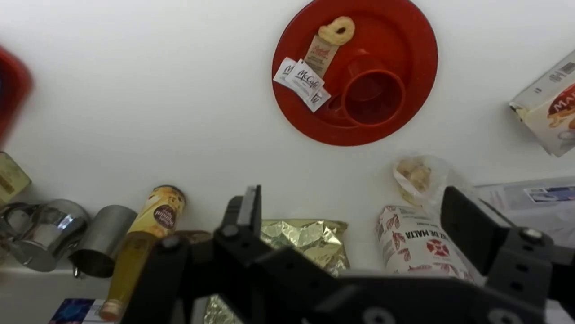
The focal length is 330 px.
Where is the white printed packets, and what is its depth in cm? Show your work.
Location: (305, 80)
Opposite edges: (295, 93), (313, 70)
Apparent size = √((313 - 295)² + (93 - 70)²) = 29 px
Actual size ≈ 4.8 cm
Distance = focal length × actual size / apparent size = 330 × 4.8 / 29 = 54.6 cm
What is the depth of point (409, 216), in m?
0.673
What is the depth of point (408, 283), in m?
0.094
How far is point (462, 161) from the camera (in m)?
0.643
